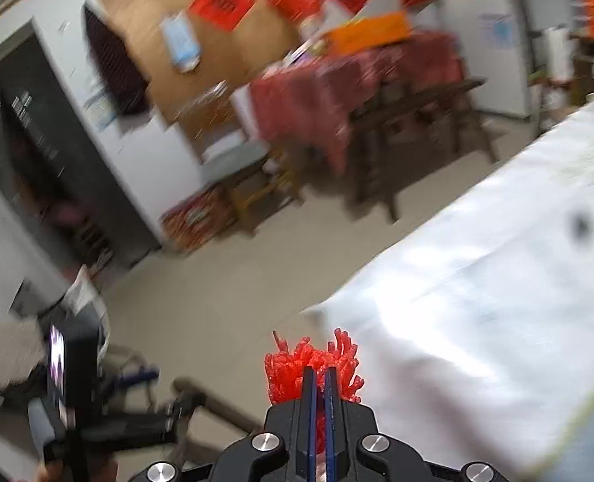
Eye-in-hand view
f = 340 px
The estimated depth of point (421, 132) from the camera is 2.1 meters.
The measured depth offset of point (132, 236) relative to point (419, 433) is 2.0 meters.
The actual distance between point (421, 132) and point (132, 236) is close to 2.1 meters.
